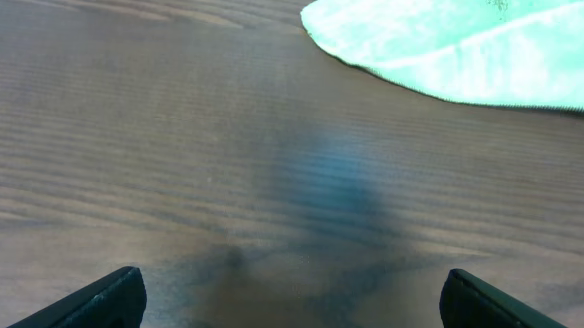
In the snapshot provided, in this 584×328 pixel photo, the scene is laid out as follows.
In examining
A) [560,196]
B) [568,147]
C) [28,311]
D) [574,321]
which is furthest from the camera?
[568,147]

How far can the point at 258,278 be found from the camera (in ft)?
0.574

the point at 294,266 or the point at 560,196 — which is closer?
the point at 294,266

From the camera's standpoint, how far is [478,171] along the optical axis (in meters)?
0.224

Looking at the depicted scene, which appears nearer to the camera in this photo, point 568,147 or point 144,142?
point 144,142

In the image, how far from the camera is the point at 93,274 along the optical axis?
168 millimetres

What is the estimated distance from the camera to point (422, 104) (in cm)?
25.1

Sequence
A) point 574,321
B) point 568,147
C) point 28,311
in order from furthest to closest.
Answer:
point 568,147, point 574,321, point 28,311

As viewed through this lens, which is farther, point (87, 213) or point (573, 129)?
point (573, 129)

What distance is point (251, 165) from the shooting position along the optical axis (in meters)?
0.210

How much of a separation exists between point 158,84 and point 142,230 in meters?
0.111

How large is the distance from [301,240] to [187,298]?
0.225 feet

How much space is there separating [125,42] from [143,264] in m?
0.178

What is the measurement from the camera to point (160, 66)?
9.68 inches

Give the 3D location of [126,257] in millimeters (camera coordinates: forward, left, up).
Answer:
(174, 90, -51)

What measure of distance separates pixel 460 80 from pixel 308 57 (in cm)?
12.5

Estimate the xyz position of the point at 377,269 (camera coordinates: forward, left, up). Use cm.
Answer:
(18.4, -4.9, -6.0)

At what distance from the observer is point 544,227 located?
0.679 feet

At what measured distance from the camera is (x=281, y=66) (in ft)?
0.843

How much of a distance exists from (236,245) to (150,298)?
0.168 ft

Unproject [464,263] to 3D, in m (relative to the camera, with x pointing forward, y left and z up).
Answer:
(0.190, -0.102, -0.059)

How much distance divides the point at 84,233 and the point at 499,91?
31.1 centimetres

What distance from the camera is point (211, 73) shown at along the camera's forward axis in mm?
247
